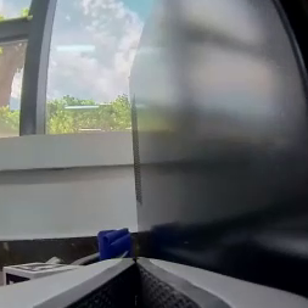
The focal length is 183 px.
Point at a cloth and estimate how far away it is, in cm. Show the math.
Pixel: (113, 241)
Edge pixels: (98, 246), (132, 242)
Size in the image = √((132 - 98)² + (246 - 242)²) = 34 px
Real size ≈ 5.9 cm
Depth = focal length × real size / size in the image = 183 × 5.9 / 34 = 31.8 cm
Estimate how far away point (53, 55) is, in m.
0.795
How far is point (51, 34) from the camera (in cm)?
78.0
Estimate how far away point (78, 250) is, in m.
0.481
